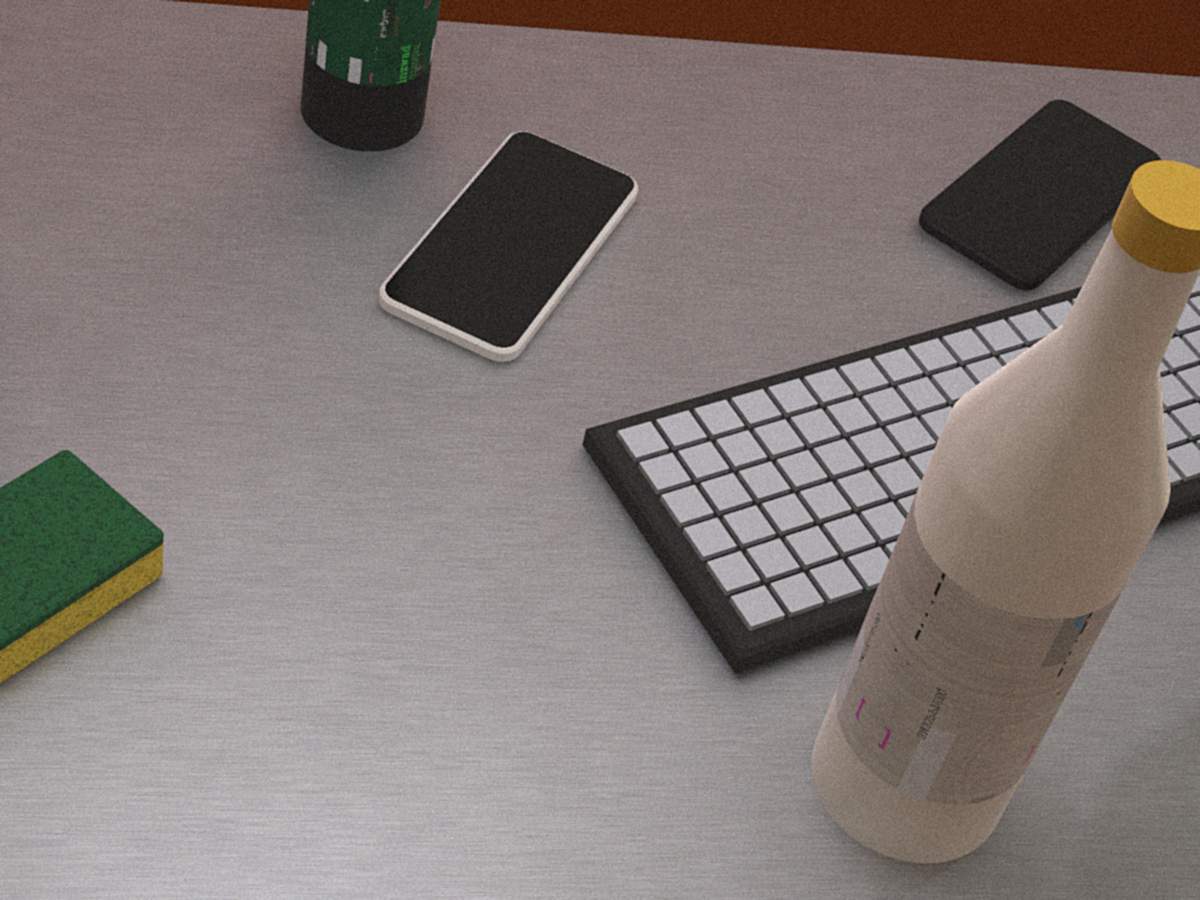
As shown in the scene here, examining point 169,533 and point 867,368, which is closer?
point 169,533

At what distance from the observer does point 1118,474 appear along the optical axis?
2.262ft

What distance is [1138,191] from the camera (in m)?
0.638

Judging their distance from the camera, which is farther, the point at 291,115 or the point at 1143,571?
the point at 291,115

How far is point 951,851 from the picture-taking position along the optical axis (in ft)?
2.725

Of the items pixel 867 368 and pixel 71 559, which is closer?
pixel 71 559

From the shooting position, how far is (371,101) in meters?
1.032

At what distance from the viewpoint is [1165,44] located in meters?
2.706

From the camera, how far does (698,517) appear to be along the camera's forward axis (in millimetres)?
909

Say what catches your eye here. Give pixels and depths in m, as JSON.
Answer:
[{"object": "phone", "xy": [509, 246], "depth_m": 1.014}]

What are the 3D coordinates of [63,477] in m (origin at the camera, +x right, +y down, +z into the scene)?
(-0.207, 0.011, 0.857)

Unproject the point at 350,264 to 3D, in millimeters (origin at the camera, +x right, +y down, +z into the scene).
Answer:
(-113, -84, 1001)

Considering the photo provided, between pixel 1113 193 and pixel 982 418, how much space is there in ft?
1.463

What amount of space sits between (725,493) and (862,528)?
0.059m

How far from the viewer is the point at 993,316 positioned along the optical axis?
102.7cm

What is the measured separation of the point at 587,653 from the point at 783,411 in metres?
0.155

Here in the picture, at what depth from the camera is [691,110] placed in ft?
3.662

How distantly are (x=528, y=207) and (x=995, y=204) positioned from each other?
236 mm
